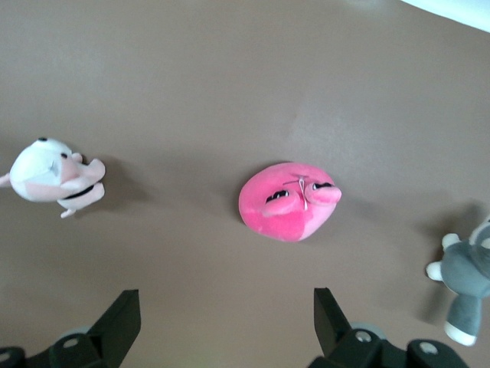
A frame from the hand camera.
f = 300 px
What is the remaining forward travel for the fingers to reach the pink toy at (289, 198)?
Options: 29.6 cm | 15.1 cm

29.6 cm

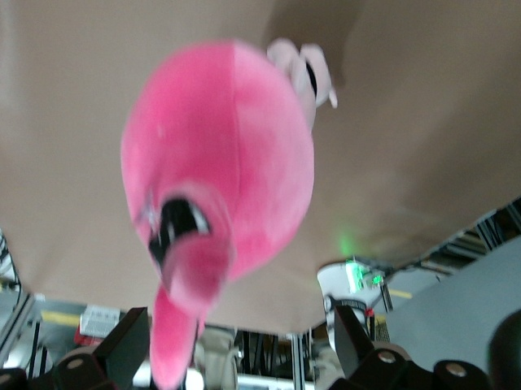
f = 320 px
What is the remaining forward travel for the fingers to reach the pink toy at (217, 144)?
Options: 4.5 cm | 6.8 cm | 2.9 cm

6.8 cm

